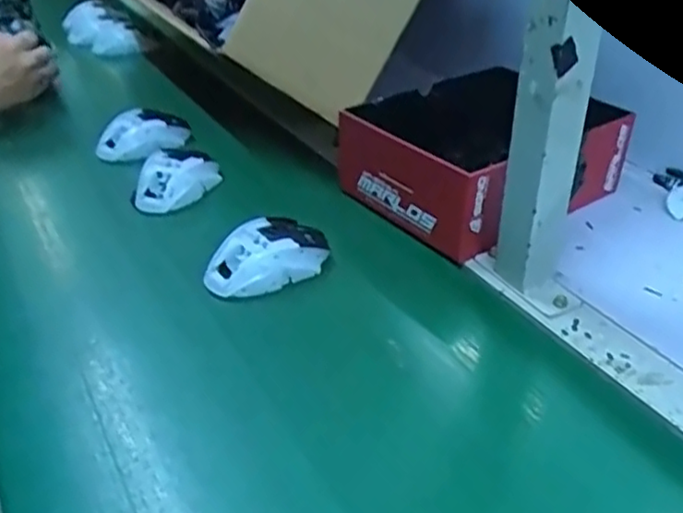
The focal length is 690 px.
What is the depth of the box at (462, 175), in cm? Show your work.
Opposite edges: (354, 197), (635, 115)
Physical span ~ 29.8 cm
Apparent span = sqrt((635 - 354)**2 + (197 - 115)**2) = 293 px
Depth = focal length * physical span / apparent span = 690 * 29.8 / 293 = 70.2 cm
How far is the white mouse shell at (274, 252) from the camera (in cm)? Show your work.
Opposite edges: (203, 283), (324, 235)
Physical span ~ 11.5 cm
Apparent span = sqrt((324 - 203)**2 + (283 - 235)**2) = 130 px
Depth = focal length * physical span / apparent span = 690 * 11.5 / 130 = 61.0 cm
